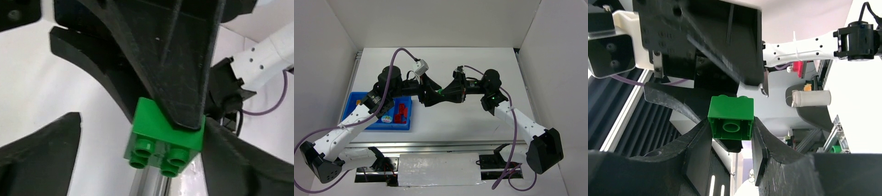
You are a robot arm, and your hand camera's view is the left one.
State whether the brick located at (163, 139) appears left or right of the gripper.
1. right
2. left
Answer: 1
